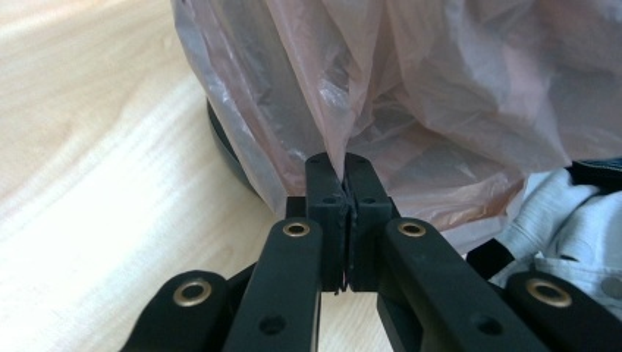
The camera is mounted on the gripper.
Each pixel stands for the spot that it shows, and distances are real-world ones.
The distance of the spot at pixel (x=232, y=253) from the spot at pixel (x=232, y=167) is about 2.2 inches.
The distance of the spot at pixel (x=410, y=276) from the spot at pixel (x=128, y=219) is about 6.3 inches.
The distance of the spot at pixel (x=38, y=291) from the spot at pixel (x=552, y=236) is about 14.9 inches.
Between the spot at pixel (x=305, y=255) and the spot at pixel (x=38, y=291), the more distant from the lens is the spot at pixel (x=38, y=291).
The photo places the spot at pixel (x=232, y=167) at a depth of 8.1 inches.
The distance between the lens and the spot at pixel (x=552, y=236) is 11.5 inches.
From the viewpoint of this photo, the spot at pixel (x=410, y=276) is 2.5 inches away.
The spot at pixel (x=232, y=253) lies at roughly 7.0 inches from the camera.
